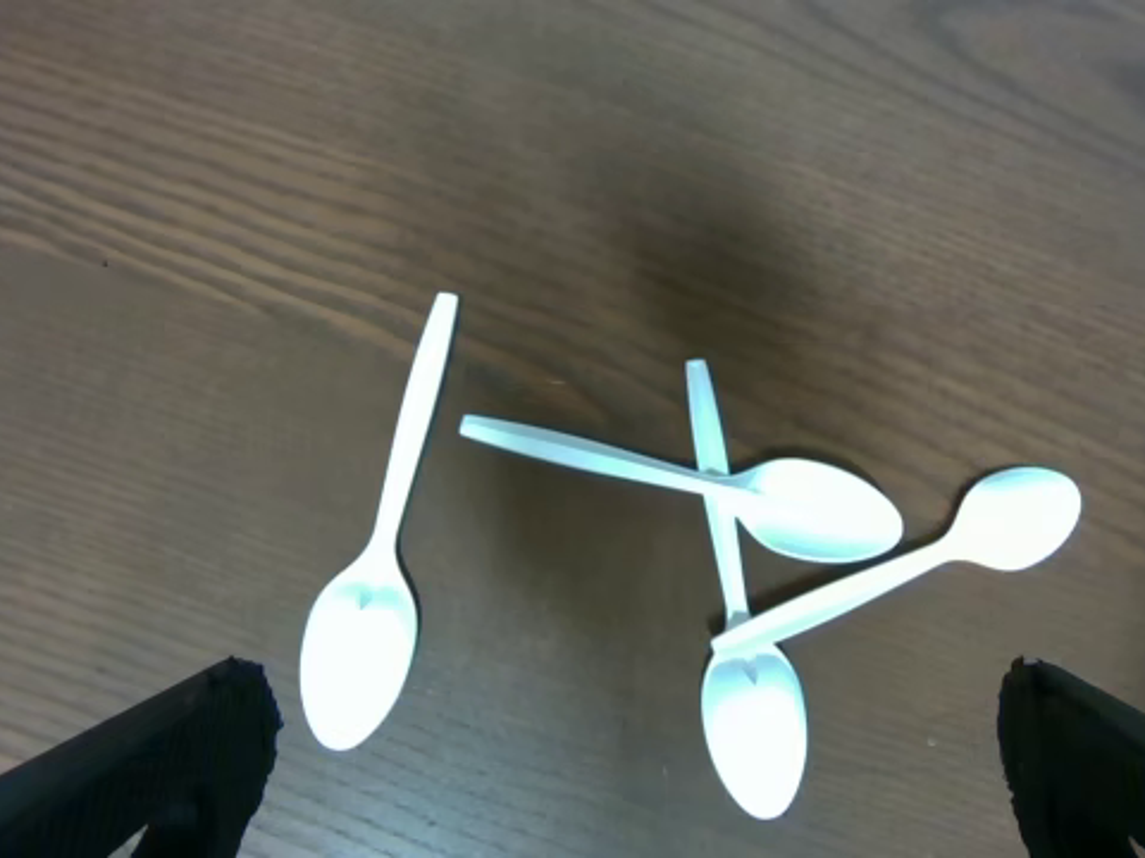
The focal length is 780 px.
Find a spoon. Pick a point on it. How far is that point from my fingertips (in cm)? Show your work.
Where the fingertips would meet: at (620, 704), depth ≈ 9.5 cm
Spoon: at (361, 628), depth ≈ 26.5 cm
Forward = object depth - fingertip depth = 26.5 - 9.5 = 17.0 cm
Right of the fingertips ≈ -9.1 cm
Down from the fingertips ≈ 3.4 cm
Total distance = √(forward² + right² + down²) = √(17.0² + (-9.1)² + 3.4²) = 19.6 cm
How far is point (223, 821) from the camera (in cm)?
8.5
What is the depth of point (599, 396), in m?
0.306
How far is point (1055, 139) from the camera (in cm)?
36.6
